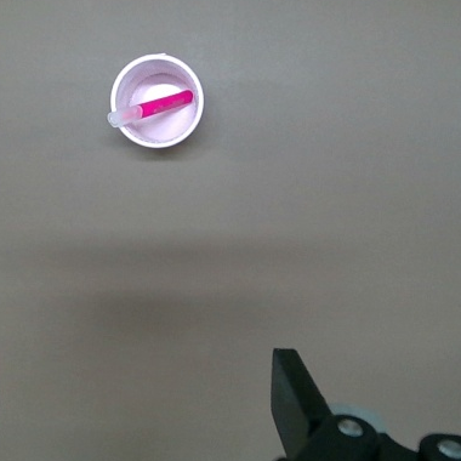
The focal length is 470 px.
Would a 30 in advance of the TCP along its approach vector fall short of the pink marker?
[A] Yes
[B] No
B

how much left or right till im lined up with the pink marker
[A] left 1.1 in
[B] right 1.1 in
A

